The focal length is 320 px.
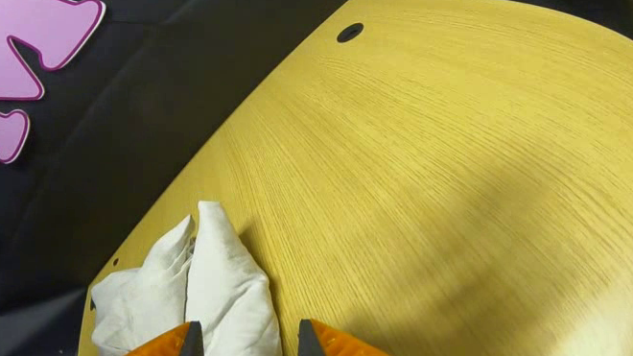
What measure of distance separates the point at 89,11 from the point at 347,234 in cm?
56.9

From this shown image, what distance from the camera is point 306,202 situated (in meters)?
0.35

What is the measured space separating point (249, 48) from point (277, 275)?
1.682ft

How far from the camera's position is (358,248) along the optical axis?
0.27m

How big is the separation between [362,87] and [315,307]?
0.32 m

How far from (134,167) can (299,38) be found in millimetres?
490

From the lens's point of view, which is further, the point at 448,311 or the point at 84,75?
the point at 84,75

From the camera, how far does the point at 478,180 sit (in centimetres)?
23.7

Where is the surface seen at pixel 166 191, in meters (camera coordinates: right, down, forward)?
(-0.341, 0.033, 0.643)

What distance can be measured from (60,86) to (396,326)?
0.64 metres

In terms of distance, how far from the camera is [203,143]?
64.2 centimetres

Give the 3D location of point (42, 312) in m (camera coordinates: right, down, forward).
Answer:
(-0.769, 0.455, 0.546)

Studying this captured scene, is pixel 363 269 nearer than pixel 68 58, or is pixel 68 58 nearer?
pixel 363 269

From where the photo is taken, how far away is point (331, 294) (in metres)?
0.26

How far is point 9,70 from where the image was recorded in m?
0.30

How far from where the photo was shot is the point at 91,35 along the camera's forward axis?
1.248ft

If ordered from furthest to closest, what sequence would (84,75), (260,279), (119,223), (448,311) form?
(119,223) → (84,75) → (260,279) → (448,311)

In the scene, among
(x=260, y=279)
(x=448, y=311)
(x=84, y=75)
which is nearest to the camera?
(x=448, y=311)

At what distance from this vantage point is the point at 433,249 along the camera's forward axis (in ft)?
0.75

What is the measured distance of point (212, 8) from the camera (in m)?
0.49

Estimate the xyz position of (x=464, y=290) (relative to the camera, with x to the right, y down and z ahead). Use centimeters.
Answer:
(11.4, 8.7, 19.4)

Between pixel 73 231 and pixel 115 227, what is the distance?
0.357ft
